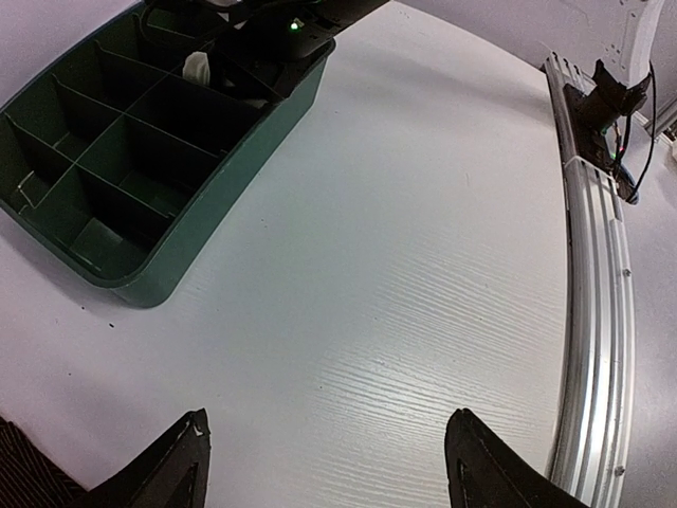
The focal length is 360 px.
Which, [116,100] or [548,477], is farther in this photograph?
[116,100]

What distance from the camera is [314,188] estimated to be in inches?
13.17

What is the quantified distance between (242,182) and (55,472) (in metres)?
0.29

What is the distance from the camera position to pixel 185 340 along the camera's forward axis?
10.03 inches

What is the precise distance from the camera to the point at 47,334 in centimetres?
23.0

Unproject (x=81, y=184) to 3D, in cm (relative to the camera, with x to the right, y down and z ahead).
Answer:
(-19.8, -5.1, 24.1)

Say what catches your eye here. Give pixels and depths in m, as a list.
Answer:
- white table [423,265]: 0.320 m
- green tray [227,175]: 0.248 m
- metal rail [592,318]: 0.318 m

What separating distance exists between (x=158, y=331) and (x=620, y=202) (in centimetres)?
60.6

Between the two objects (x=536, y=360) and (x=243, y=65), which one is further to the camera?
(x=536, y=360)

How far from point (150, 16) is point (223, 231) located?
272 millimetres

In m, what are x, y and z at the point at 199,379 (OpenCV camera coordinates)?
(-0.096, 0.098, 0.245)

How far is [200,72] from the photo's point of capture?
27.5 cm

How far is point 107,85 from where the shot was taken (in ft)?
1.02

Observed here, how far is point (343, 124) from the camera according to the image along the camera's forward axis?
1.242ft

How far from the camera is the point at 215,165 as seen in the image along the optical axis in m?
0.25

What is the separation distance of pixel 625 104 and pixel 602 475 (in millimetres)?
497

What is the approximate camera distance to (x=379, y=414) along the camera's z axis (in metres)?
0.26
